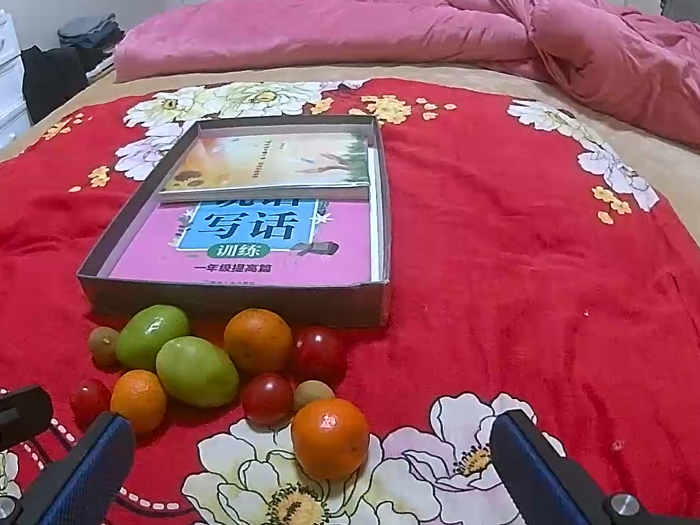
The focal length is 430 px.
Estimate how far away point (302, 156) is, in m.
0.446
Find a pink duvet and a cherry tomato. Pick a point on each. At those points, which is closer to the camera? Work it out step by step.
Pink duvet: pixel (583, 31), depth ≈ 49.2 cm
Cherry tomato: pixel (267, 395), depth ≈ 23.8 cm
Comparison: 23.8 < 49.2
Answer: cherry tomato
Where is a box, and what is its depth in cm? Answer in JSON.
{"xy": [317, 295], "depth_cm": 26.4}
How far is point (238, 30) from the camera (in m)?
0.782
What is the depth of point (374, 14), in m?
0.755
